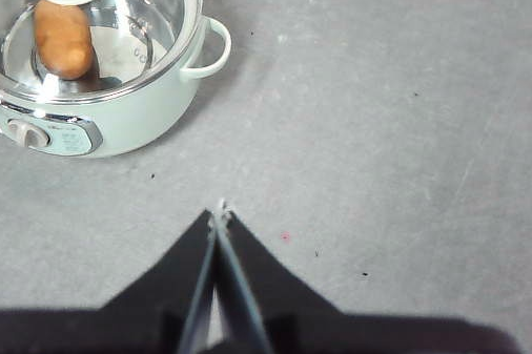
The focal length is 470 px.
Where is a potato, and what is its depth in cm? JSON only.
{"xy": [63, 37], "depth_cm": 46.1}
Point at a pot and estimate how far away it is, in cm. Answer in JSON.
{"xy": [128, 125], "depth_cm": 46.0}
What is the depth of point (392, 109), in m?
0.598
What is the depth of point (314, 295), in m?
0.084
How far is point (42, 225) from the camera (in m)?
0.495
